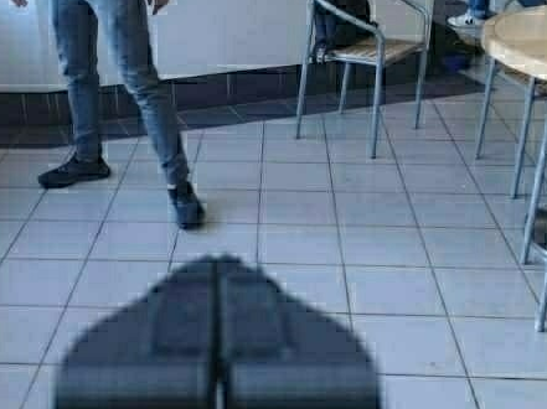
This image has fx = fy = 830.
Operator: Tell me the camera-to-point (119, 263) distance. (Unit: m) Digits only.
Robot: 2.44
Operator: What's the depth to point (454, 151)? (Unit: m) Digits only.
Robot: 3.21
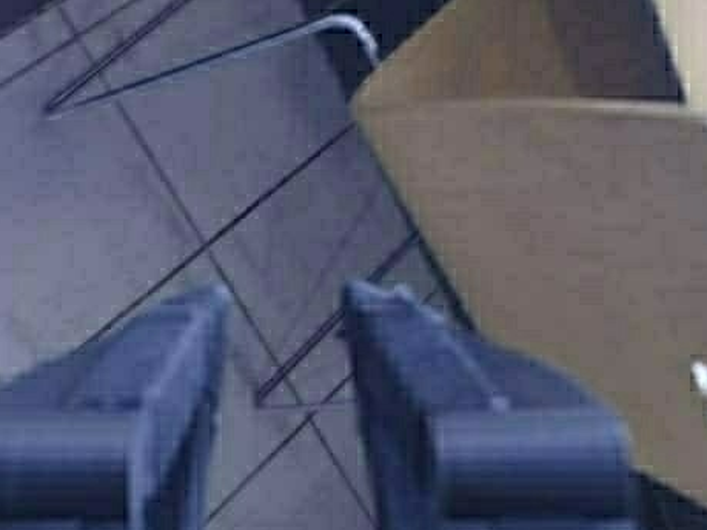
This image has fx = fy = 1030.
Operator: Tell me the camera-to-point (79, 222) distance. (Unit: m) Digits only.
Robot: 1.16
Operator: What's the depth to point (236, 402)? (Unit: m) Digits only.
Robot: 1.35
